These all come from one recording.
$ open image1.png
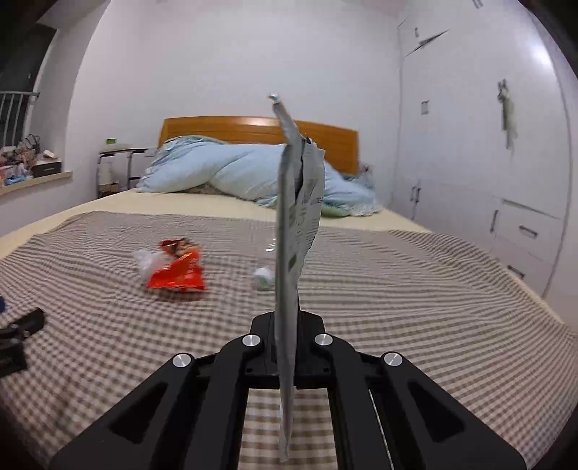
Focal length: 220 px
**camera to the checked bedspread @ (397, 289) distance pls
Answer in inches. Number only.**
13.7

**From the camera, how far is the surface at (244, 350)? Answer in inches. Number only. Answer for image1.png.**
2.9

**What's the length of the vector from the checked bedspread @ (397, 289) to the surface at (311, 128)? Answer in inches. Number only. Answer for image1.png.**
64.2

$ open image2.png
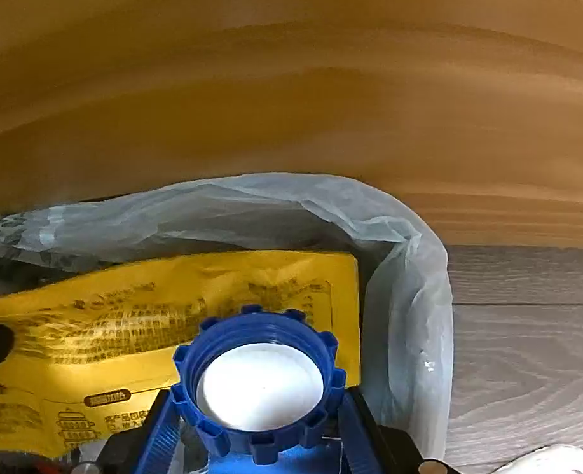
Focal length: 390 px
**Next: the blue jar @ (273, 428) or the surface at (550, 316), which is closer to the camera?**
blue jar @ (273, 428)

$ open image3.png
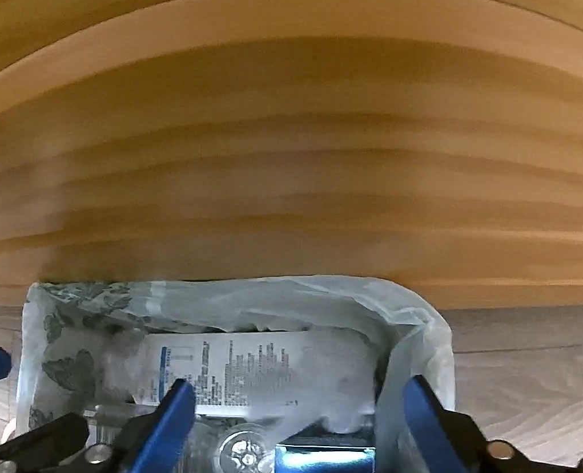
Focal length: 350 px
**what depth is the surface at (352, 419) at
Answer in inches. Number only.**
9.0

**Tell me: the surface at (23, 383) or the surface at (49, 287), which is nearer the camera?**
surface at (23, 383)

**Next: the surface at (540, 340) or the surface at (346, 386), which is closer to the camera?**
surface at (346, 386)

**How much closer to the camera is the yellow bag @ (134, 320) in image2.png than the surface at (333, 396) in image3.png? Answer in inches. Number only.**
3.1

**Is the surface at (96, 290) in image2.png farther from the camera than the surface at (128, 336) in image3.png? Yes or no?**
no

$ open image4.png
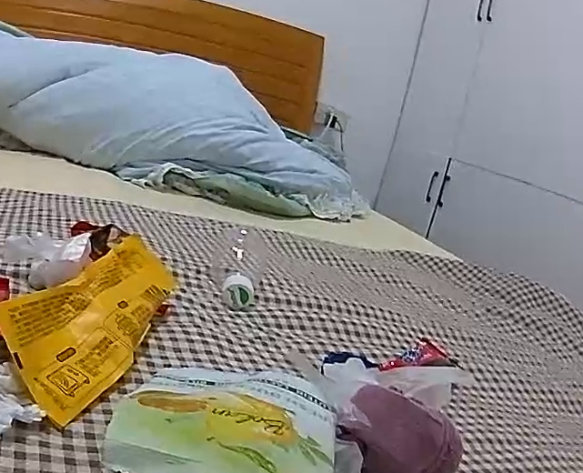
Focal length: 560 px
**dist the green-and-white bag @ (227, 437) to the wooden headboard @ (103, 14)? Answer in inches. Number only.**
73.5

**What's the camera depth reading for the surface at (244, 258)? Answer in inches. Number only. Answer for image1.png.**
16.5

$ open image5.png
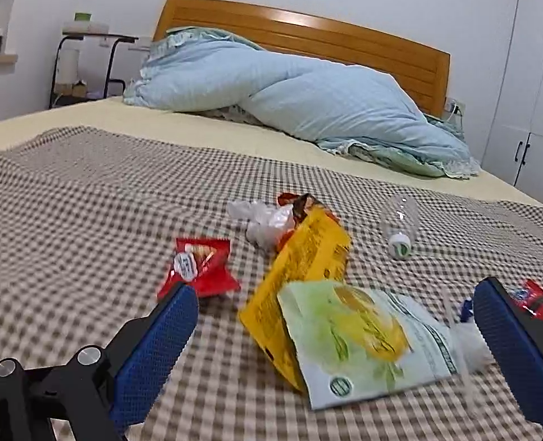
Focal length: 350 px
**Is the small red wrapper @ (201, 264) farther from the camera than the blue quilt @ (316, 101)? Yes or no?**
no

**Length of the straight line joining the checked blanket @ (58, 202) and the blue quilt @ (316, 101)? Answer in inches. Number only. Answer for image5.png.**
36.1

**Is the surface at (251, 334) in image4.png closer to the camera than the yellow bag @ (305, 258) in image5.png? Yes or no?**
no

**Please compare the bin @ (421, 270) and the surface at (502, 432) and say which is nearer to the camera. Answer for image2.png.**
bin @ (421, 270)

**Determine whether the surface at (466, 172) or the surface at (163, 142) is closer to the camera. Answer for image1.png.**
surface at (466, 172)

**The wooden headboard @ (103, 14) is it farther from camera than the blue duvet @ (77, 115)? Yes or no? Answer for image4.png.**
yes

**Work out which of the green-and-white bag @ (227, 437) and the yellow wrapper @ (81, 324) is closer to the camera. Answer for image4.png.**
green-and-white bag

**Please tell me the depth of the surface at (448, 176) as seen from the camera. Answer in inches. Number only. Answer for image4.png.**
79.0

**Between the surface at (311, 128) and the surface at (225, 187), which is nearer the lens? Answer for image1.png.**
surface at (225, 187)

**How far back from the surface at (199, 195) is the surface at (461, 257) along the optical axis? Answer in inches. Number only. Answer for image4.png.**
28.4

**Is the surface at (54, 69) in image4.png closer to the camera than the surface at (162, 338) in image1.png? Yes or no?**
no

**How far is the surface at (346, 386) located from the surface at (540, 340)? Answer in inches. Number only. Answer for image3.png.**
10.5

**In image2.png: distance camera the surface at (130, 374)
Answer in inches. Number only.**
6.2

